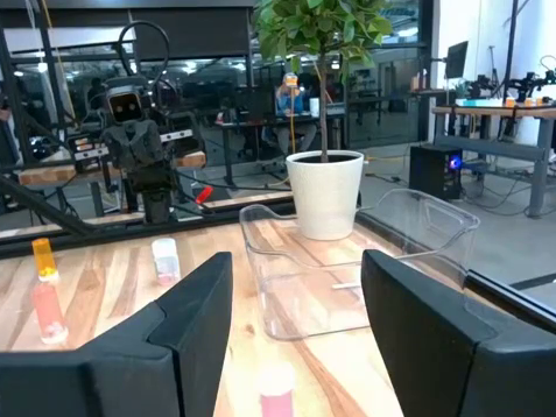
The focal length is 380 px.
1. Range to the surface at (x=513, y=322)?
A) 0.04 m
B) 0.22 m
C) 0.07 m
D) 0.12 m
C)
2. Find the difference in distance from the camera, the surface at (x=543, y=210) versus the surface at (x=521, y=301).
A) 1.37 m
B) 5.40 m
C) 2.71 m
C)
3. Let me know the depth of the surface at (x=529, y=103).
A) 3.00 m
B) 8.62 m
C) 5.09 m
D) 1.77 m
A)
